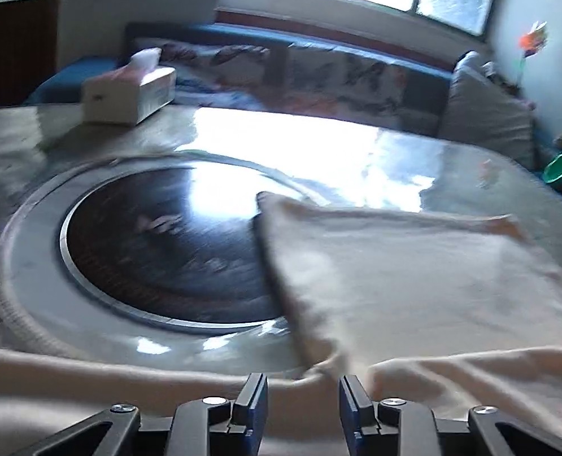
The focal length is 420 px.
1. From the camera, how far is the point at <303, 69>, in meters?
about 1.864 meters
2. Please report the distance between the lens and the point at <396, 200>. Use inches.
about 17.3 inches
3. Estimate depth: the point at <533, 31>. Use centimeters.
about 207.0 centimeters
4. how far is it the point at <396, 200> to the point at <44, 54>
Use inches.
about 81.8 inches
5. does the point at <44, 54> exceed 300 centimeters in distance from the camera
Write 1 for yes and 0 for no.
0
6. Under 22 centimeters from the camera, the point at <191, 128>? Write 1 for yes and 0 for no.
0
